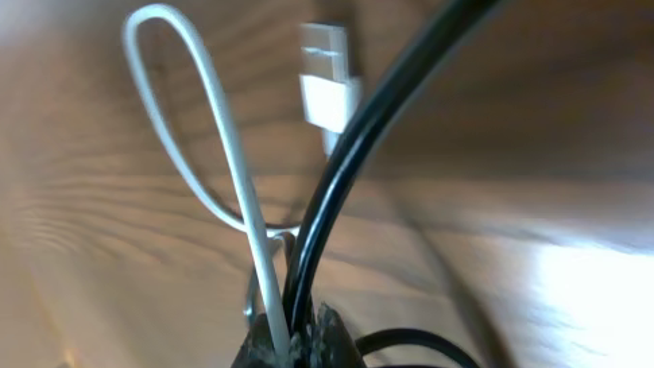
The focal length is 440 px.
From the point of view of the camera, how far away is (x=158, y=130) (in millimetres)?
181

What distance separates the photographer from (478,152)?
9.6cm

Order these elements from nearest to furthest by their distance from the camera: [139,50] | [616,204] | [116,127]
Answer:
[616,204]
[139,50]
[116,127]

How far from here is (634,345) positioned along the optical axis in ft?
0.299

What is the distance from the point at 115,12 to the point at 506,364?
0.593 ft

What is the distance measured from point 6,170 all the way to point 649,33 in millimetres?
563

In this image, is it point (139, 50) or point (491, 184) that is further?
point (139, 50)

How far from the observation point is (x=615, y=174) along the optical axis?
81 mm

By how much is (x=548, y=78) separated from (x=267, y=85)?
0.074 metres

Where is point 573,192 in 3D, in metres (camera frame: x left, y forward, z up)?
(-0.046, 0.087, -0.002)

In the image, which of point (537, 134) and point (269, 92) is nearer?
point (537, 134)

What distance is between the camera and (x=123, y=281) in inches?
12.57

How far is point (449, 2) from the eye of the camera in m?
0.084

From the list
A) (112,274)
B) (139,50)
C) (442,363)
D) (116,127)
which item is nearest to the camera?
(442,363)

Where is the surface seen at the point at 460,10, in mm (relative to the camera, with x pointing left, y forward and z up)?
(-24, 82, 31)

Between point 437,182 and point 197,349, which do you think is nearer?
point 437,182

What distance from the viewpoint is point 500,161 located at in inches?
3.68

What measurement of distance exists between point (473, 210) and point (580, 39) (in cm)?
4.0

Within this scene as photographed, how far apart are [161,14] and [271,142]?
57 millimetres

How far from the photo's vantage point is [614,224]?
85 mm

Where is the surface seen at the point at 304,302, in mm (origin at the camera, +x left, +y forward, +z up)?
(5, 85, -23)

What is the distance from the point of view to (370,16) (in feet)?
0.326

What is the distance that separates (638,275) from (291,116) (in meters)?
0.088
